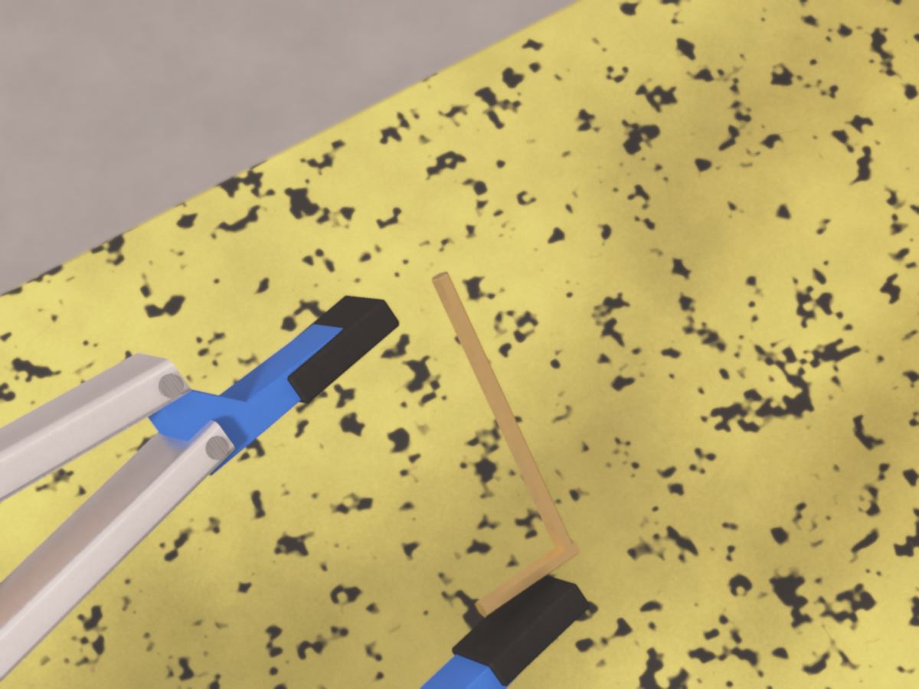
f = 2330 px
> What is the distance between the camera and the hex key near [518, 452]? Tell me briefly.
48.1 centimeters.
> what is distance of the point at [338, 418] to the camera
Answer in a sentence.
It's about 75.3 centimeters away.
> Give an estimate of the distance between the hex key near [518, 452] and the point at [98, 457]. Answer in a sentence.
That's roughly 29.5 centimeters.
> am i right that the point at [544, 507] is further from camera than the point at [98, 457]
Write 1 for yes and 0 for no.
0
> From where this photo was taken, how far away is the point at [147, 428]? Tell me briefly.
Maybe 75.1 centimeters.
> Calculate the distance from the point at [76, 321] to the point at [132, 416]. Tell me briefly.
~34.3 centimeters
